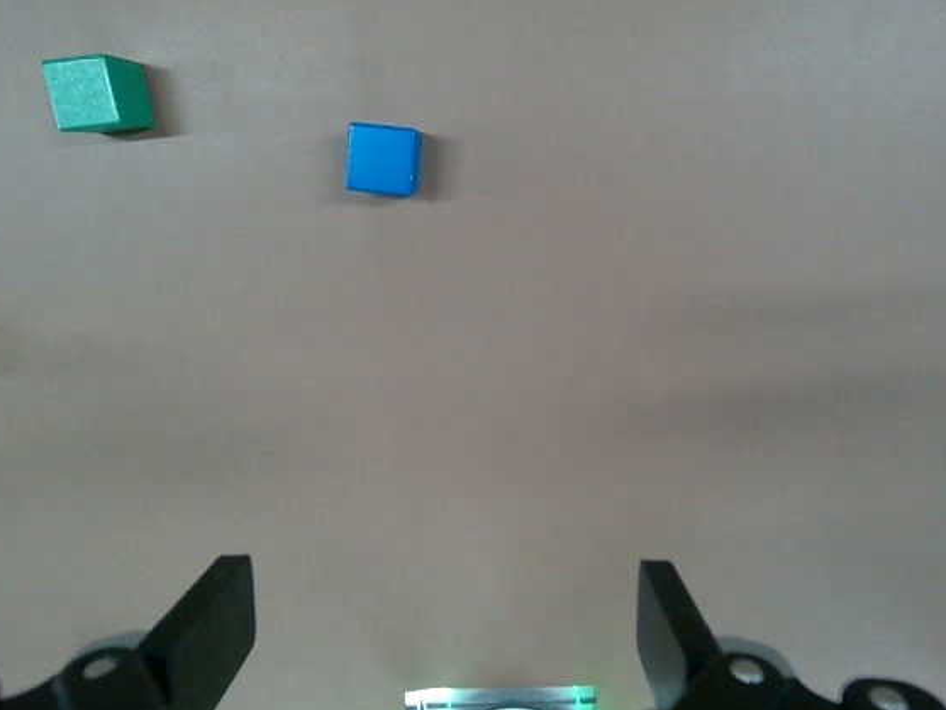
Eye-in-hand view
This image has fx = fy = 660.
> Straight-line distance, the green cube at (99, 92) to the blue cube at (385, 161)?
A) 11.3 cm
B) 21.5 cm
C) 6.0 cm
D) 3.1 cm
B
